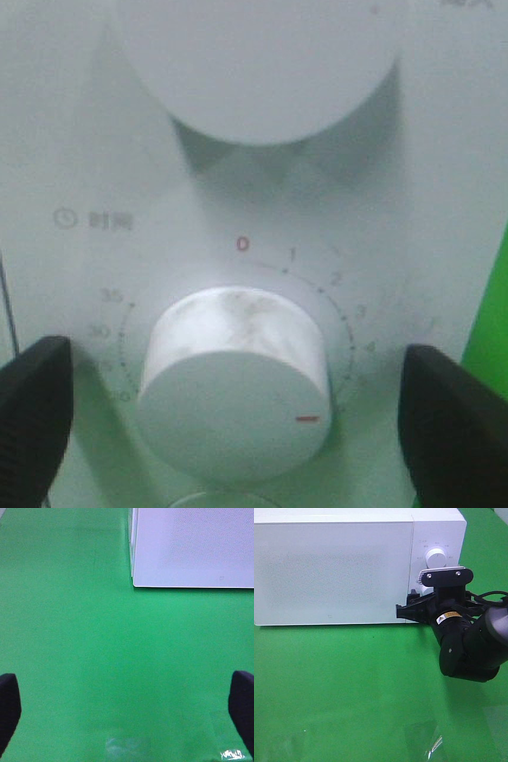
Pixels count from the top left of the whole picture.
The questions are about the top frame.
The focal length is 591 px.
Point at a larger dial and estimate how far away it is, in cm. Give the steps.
Location: (256, 47)
Opposite edges: (126, 54), (395, 54)
Apparent size = 395 - 126 = 269 px
Actual size: about 3.5 cm
Depth = focal length * actual size / apparent size = 591 * 3.5 / 269 = 7.7 cm
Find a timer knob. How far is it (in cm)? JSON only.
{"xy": [234, 379], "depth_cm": 10.7}
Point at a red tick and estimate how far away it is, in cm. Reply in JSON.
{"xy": [309, 418], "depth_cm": 11.2}
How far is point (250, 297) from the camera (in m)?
0.112
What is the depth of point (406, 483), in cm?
14.8
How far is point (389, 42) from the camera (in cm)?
7.7
